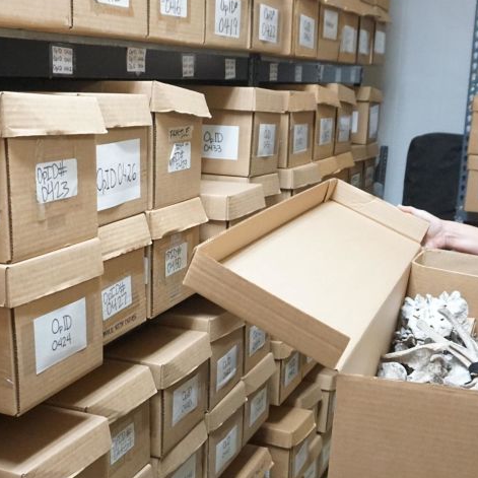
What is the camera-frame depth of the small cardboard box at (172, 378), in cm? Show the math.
Opposite edges: (158, 325), (158, 458)
Physical span parallel to the image plane ~ 28.0 cm
Apparent span = 458 - 325 = 133 px
Focal length ~ 720 px
Distance from the camera = focal length * physical span / apparent span = 720 * 28.0 / 133 = 151.6 cm
